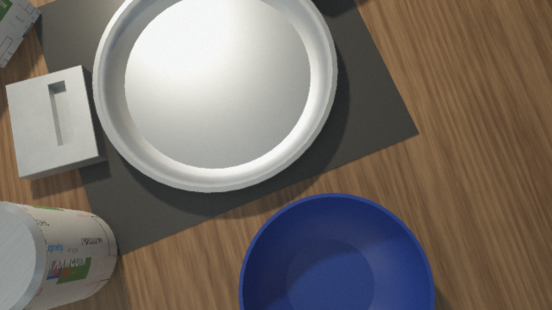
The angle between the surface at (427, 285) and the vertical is 11 deg.
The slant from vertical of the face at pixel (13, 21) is 0 deg.
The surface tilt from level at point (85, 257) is 90 deg.
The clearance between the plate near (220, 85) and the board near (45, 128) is 0.6 centimeters.
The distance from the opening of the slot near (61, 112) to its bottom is 0.9 centimeters.
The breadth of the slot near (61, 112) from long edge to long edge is 1.5 centimeters.
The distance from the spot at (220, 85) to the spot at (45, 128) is 15.5 centimeters.
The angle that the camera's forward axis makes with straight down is 11 deg.
